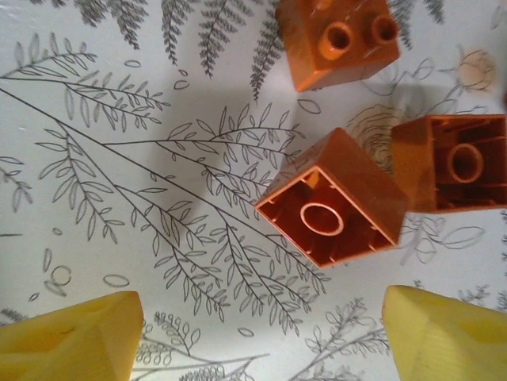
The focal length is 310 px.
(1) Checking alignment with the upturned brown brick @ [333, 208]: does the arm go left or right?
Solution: Right, no doubt.
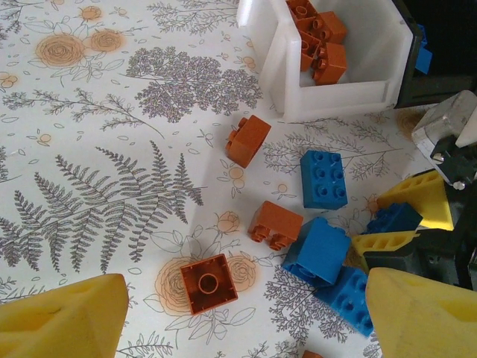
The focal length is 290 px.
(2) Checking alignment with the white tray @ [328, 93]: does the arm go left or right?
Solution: Right, no doubt.
